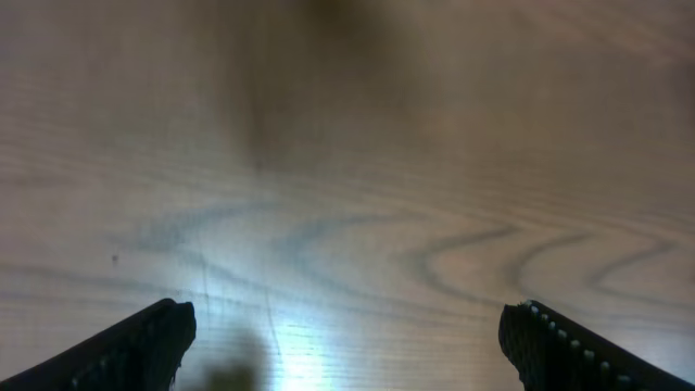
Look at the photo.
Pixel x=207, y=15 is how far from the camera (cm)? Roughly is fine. 26cm from the camera.
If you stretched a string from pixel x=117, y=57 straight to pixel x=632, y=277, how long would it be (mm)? Around 504mm.
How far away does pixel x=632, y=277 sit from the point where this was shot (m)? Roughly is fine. Depth: 0.36m.
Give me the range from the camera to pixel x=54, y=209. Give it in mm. I'd say 245mm.
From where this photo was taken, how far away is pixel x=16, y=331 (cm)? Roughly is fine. Looks like 25cm.
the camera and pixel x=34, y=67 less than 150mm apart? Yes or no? no
